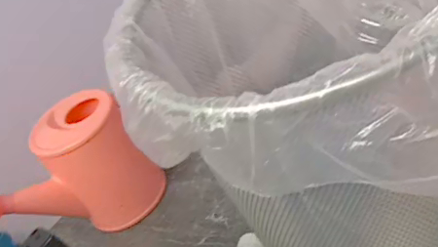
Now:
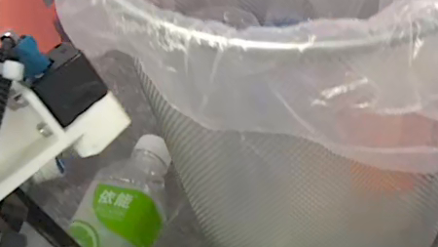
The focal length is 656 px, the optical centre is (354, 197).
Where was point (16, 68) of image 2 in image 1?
moved
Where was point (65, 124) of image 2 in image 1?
moved
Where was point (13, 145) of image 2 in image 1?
moved
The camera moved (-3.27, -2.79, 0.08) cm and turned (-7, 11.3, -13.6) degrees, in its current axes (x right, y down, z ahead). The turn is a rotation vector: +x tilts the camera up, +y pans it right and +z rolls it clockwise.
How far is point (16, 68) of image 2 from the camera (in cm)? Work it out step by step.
Same point in image 1: it moved, so can't triangulate
Estimated depth ≈ 29.8 cm
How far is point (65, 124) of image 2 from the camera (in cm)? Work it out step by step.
Same point in image 1: it moved, so can't triangulate
Estimated depth ≈ 32.2 cm
